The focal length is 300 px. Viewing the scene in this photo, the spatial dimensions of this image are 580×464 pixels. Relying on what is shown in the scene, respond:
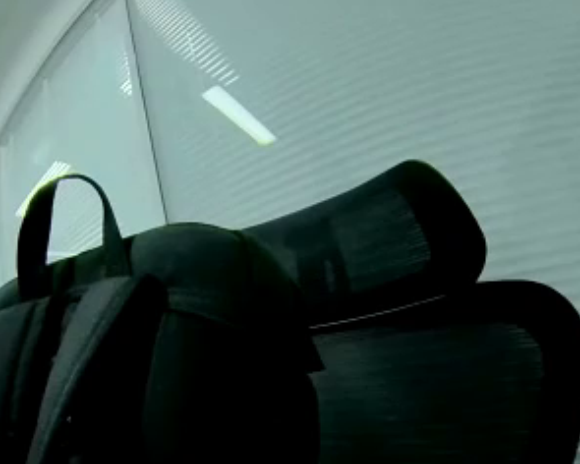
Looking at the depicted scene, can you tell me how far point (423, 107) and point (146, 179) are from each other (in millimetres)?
612

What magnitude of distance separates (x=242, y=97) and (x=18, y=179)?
4.080 feet

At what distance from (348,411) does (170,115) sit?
0.742 metres

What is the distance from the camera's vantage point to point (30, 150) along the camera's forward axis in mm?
1071

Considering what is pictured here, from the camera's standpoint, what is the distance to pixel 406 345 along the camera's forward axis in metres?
0.297

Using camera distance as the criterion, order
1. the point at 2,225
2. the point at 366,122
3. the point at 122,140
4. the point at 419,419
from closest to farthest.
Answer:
the point at 419,419, the point at 366,122, the point at 122,140, the point at 2,225

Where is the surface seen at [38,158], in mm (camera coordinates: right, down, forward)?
(-1017, -398, 1018)

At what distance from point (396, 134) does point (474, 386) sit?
401 millimetres

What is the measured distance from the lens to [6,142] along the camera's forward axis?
4.116ft

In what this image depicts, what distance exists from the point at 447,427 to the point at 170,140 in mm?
758

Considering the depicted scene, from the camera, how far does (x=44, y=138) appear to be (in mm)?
1016

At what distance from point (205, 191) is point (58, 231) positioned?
67.3 centimetres

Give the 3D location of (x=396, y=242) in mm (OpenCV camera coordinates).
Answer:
(107, 8, 315)

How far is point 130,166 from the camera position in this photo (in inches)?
29.53

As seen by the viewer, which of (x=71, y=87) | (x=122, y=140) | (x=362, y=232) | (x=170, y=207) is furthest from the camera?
(x=71, y=87)

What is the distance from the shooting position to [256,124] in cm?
62.3

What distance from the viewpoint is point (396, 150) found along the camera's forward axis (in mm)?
523

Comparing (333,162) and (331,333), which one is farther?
(333,162)

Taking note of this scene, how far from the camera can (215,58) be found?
0.692 m

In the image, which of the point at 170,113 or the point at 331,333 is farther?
the point at 170,113

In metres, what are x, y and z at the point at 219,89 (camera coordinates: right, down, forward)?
(-0.142, -0.327, 0.672)

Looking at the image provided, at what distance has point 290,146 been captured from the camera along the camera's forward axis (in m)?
0.591

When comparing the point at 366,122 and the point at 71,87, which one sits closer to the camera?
the point at 366,122
